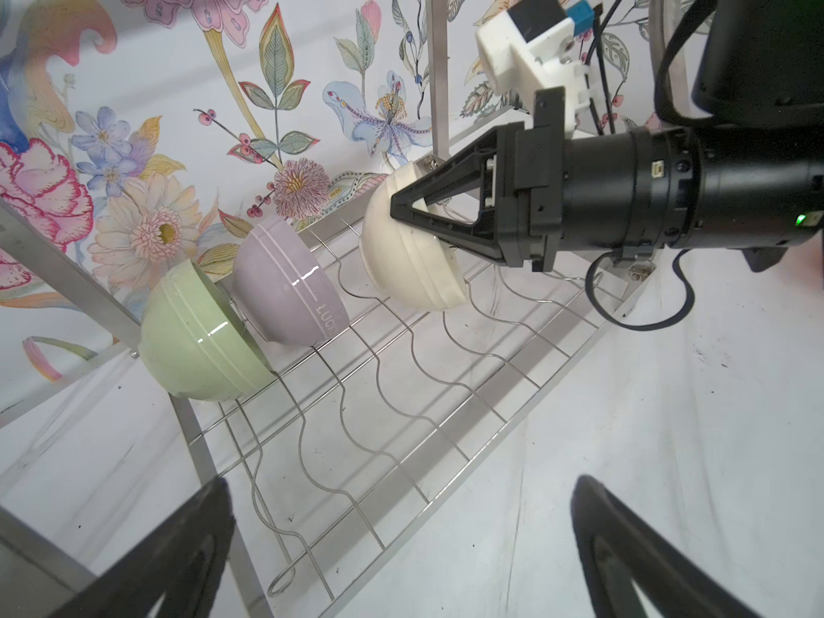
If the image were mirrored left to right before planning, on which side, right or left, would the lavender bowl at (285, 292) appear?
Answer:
right
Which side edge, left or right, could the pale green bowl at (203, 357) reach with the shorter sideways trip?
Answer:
left
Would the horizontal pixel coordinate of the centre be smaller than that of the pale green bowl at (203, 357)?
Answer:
no
